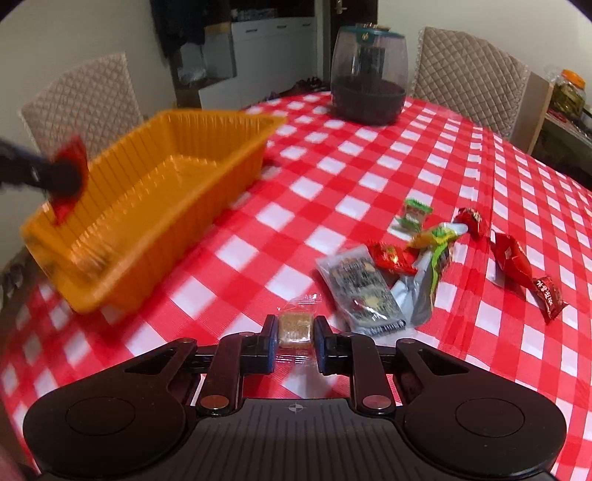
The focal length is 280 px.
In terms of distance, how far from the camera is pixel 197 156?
13.95 inches

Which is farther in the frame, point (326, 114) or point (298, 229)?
point (326, 114)

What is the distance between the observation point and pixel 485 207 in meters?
0.271

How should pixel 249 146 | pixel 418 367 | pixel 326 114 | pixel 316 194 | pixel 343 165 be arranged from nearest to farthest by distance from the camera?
pixel 418 367, pixel 249 146, pixel 316 194, pixel 343 165, pixel 326 114

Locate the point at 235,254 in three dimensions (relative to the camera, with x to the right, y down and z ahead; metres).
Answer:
(-0.053, -0.001, 0.241)

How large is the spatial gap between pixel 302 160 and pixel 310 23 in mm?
2979

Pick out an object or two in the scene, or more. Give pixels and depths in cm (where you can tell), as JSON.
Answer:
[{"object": "red-and-white checked bench", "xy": [333, 178], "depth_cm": 31.0}, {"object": "clear-wrapped tan square candy", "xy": [294, 326]}]

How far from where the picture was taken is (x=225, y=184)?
241 mm

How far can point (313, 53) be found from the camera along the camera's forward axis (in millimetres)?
2473

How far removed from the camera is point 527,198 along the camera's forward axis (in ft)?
0.955

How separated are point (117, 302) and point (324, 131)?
355 mm

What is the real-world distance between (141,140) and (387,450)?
0.412 meters

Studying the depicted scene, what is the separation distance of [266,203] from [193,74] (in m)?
2.287

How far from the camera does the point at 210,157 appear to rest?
1.132ft

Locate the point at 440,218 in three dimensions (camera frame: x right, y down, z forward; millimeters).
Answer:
(152, -40, 262)

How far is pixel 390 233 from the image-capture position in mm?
251

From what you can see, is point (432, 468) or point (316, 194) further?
point (316, 194)

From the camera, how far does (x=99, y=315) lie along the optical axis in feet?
0.658
